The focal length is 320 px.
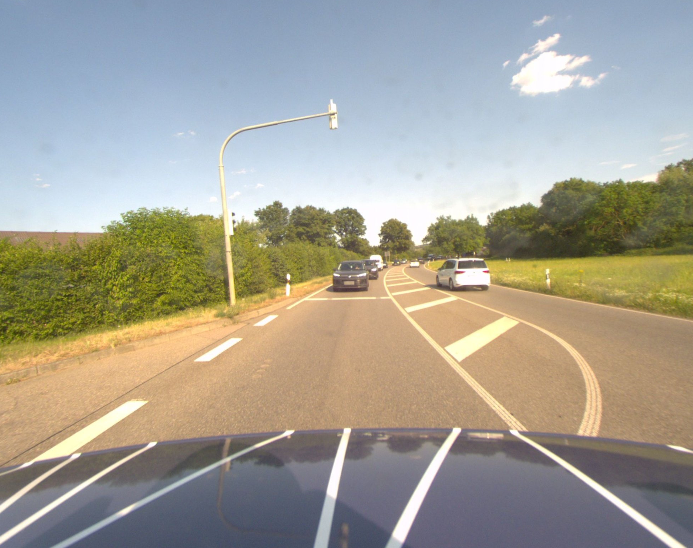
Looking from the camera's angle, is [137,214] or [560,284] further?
[560,284]

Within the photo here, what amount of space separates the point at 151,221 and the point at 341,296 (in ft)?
27.9

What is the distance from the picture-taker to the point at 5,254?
795 centimetres

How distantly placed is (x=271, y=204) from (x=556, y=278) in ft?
231

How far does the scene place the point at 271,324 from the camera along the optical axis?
8992mm

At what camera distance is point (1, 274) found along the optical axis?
781 centimetres

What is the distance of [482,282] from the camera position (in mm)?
13974

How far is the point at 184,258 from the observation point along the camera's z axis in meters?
11.2

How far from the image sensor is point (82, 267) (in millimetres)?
8916

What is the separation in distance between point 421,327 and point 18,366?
7.99 m

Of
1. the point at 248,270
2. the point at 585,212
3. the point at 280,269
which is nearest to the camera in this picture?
the point at 248,270

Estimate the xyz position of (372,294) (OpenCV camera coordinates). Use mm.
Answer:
(1321, 1019, 16399)

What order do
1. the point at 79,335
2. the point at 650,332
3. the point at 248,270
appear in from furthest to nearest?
the point at 248,270, the point at 79,335, the point at 650,332

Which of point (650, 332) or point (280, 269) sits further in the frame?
point (280, 269)

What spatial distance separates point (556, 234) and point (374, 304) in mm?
83648

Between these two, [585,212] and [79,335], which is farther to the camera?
[585,212]

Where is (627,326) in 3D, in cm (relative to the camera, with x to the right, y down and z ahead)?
(672, 125, 776)

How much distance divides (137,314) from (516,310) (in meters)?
11.7

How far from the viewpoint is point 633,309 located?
378 inches

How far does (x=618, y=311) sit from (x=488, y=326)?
208 inches

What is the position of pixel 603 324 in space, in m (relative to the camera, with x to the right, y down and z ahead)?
(6.39, 1.25, 8.06)

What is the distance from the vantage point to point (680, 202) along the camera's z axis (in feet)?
171

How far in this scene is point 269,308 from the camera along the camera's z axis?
10725mm
